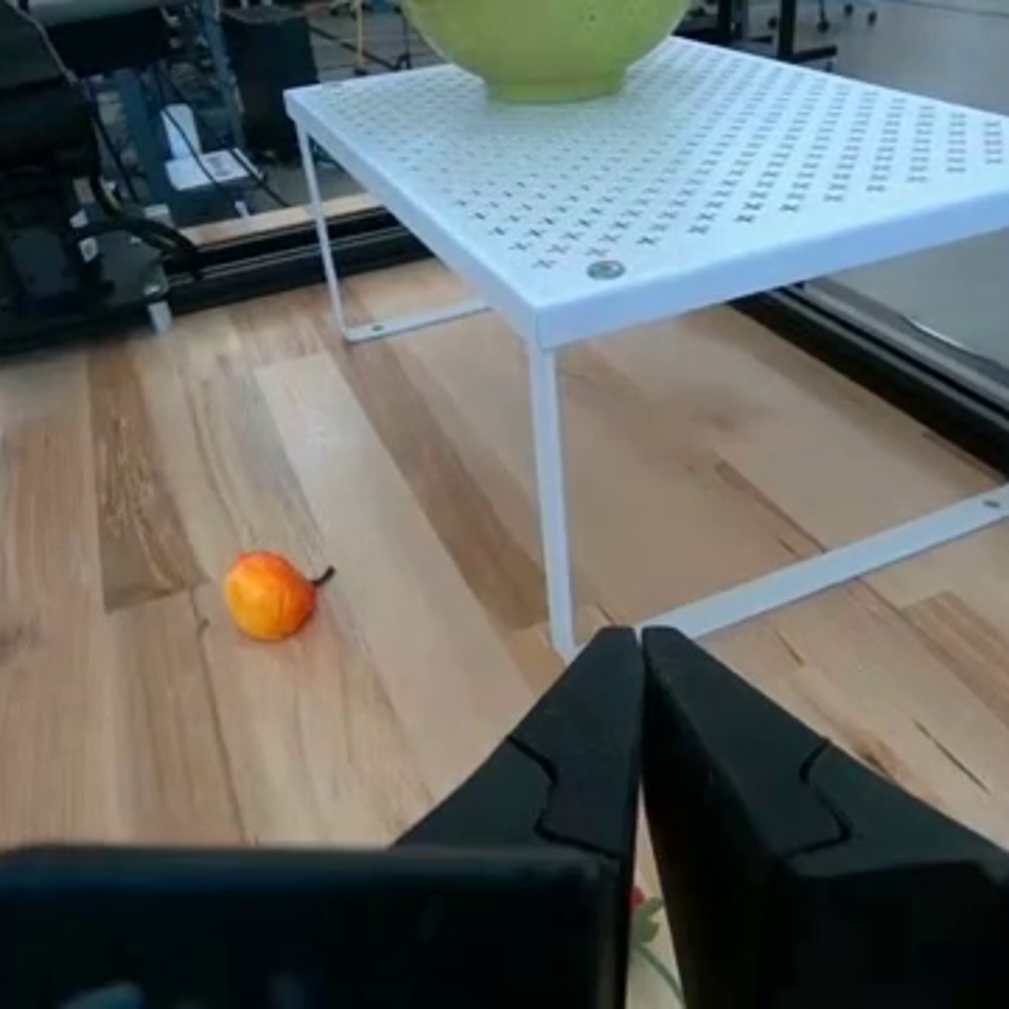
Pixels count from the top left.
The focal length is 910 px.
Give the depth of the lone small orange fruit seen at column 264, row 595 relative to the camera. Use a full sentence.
The depth of the lone small orange fruit seen at column 264, row 595 is 32.5 centimeters.
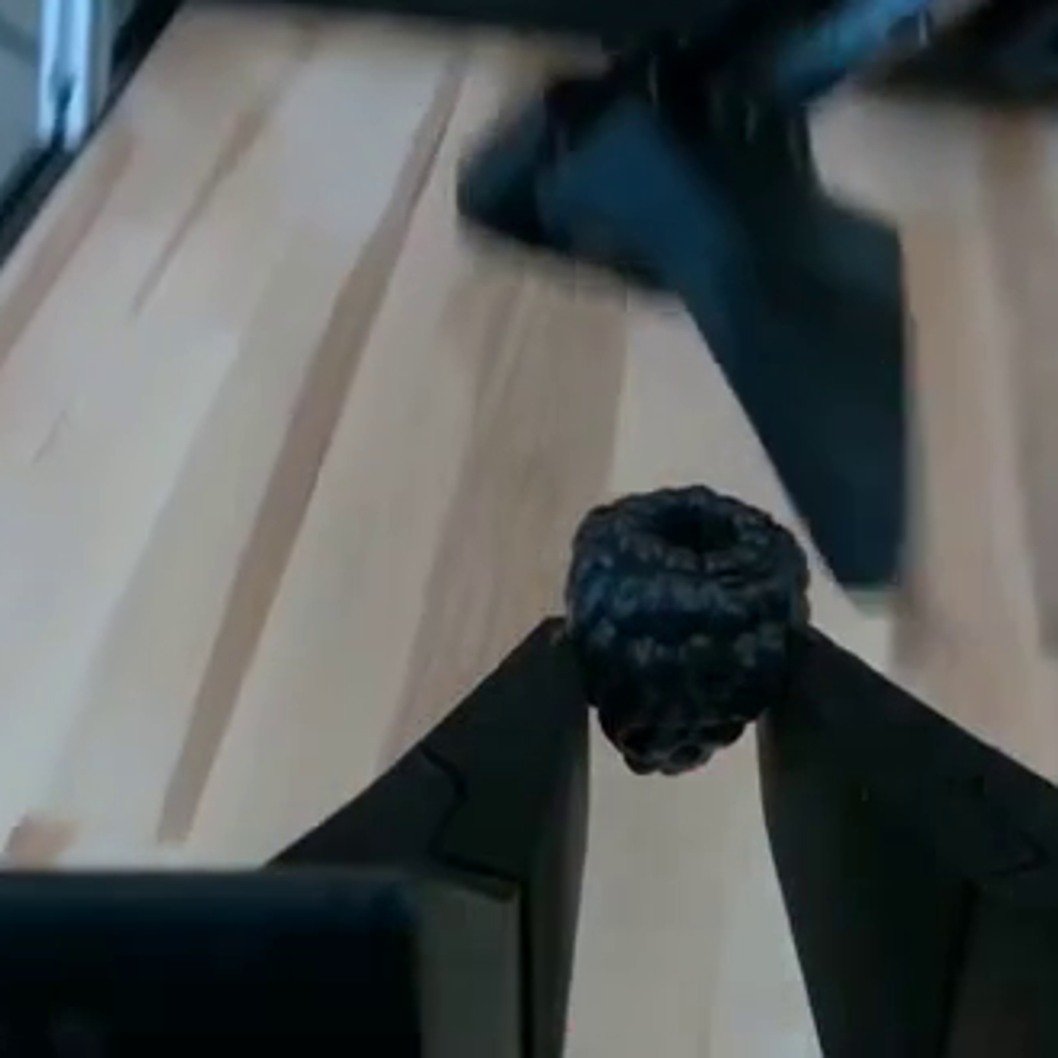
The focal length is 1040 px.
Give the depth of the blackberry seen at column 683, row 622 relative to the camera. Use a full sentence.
The depth of the blackberry seen at column 683, row 622 is 8.8 centimeters.
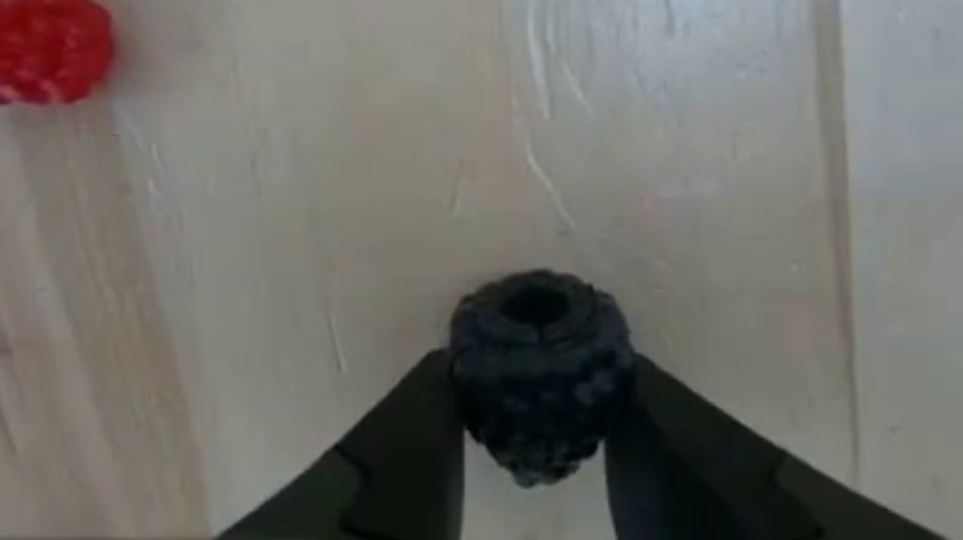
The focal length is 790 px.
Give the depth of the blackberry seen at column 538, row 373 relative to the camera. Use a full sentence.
The depth of the blackberry seen at column 538, row 373 is 8.5 centimeters.
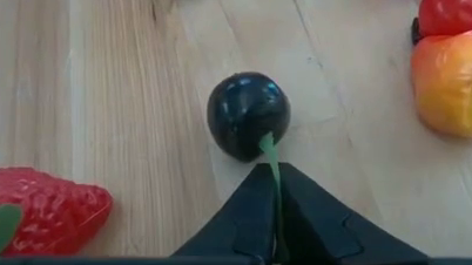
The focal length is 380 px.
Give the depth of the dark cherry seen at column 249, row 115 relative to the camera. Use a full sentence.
The depth of the dark cherry seen at column 249, row 115 is 10.4 centimeters.
